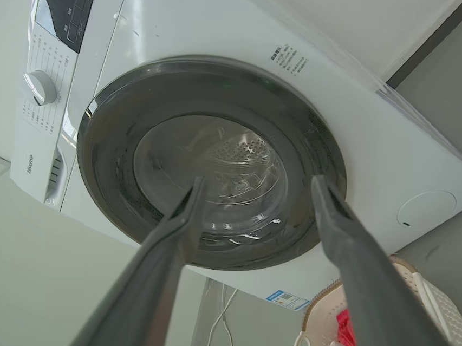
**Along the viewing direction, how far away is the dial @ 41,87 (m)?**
0.427 m

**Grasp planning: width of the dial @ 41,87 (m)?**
0.047 m

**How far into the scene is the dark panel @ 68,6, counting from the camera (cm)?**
36.8 cm

